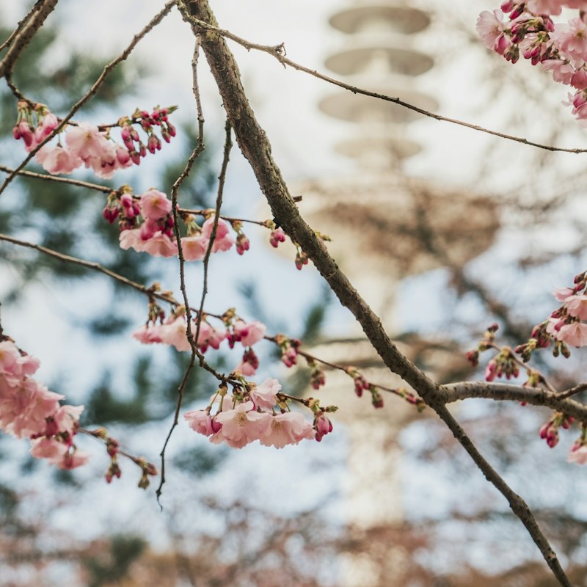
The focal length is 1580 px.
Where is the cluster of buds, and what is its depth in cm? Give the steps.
Location: (90, 139)
Opposite edges: (15, 137), (169, 139)
Size in pixels = sqrt((169 - 15)**2 + (139 - 137)**2) = 154 px
True size ~ 13.1 cm
Depth = focal length * true size / size in pixels = 1580 * 13.1 / 154 = 134.4 cm
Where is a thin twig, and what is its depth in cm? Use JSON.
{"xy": [398, 100], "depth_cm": 107.5}
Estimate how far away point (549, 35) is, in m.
1.182
